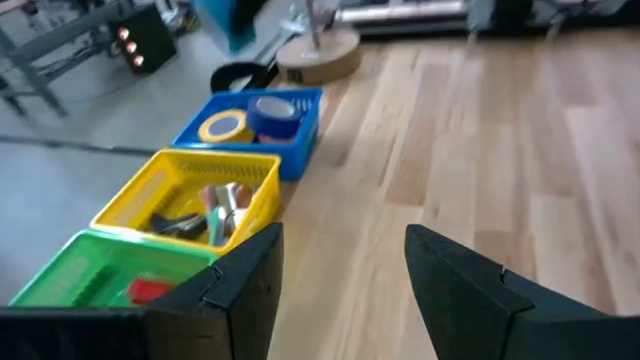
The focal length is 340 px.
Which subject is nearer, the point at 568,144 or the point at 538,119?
the point at 568,144

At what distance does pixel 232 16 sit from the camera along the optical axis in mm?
276

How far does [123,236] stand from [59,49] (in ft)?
12.244

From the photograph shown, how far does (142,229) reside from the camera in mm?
351

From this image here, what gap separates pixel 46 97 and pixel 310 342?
10.726ft

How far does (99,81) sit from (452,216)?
3663 mm

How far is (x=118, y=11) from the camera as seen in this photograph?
2886 millimetres

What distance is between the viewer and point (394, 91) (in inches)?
19.16

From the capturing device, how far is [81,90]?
118.83 inches

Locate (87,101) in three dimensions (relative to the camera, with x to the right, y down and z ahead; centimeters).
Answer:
(-193.6, -65.7, 281.8)

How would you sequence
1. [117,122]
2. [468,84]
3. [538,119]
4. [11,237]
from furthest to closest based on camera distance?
[117,122] > [11,237] > [468,84] > [538,119]

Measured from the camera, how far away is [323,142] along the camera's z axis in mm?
431

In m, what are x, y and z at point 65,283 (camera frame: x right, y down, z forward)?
(-0.218, 0.089, 0.287)

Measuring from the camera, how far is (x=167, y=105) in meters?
2.489

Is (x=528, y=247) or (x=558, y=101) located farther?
(x=558, y=101)

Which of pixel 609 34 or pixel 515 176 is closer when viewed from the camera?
pixel 515 176

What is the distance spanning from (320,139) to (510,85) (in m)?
0.253

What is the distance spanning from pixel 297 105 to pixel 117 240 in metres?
0.241

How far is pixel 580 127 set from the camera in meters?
0.362

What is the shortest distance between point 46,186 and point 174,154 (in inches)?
86.88

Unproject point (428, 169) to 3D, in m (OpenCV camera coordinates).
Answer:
(0.113, -0.010, 0.360)

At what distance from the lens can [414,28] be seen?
0.589m

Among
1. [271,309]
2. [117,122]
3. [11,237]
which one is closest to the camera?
[271,309]
